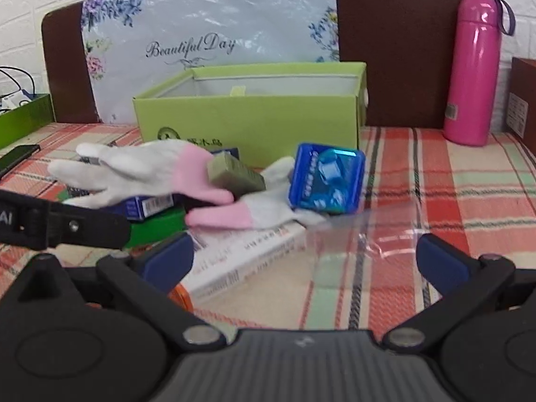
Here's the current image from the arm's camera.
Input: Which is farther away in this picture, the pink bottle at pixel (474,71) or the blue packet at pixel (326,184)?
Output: the pink bottle
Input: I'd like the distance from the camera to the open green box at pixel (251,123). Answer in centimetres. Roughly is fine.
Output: 38 centimetres
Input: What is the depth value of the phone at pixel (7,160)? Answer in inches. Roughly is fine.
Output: 18 inches
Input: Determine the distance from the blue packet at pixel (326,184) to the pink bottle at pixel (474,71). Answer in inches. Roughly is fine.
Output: 10 inches
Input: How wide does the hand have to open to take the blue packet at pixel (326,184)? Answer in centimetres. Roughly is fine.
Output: 6 centimetres
